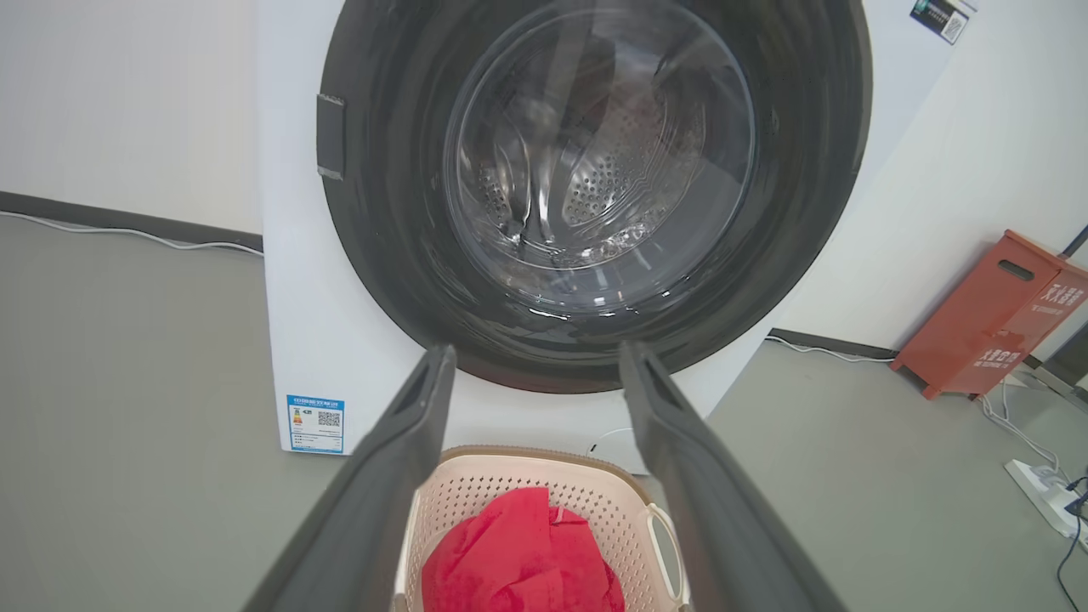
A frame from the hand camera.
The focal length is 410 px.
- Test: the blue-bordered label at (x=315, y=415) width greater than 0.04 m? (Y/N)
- Y
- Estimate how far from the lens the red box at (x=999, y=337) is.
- 1.016 m
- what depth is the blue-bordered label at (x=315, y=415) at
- 0.514 m
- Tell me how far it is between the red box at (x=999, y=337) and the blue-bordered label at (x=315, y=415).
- 1.573 m
